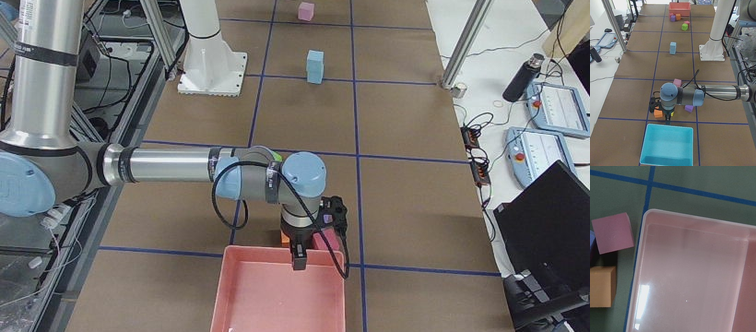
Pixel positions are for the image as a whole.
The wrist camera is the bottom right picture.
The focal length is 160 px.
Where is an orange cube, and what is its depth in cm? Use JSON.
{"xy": [596, 286], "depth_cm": 26.9}
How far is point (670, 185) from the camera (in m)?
0.322
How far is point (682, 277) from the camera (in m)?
0.334
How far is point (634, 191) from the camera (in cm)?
31.8
